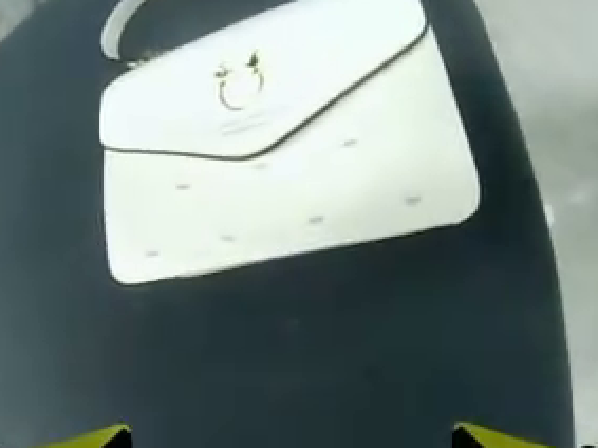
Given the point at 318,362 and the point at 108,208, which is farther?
the point at 318,362

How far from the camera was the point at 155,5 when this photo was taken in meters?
0.305

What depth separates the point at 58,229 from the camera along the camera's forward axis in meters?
0.337

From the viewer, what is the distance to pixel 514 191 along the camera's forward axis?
234 mm

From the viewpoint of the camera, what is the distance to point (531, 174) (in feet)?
0.758

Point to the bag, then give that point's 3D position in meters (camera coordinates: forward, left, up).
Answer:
(290, 129), at (0.206, 0.004, 0.044)

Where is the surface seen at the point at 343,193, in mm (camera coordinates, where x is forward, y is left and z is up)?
(203, -20, 14)

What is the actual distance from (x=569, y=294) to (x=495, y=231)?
2.691ft

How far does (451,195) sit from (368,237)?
1.64 inches

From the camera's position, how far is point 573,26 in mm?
843

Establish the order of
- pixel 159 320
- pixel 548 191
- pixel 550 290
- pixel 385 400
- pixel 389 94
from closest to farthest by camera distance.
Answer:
pixel 389 94 → pixel 550 290 → pixel 385 400 → pixel 159 320 → pixel 548 191

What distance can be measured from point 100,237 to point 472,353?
0.906 feet

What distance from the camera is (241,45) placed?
217 millimetres

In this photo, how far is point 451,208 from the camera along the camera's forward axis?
0.187 m

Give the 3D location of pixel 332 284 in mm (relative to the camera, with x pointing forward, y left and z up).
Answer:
(267, -20, -36)

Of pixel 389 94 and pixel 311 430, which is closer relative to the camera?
pixel 389 94

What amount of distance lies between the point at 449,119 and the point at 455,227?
0.079 m

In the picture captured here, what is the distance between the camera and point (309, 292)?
0.892 feet
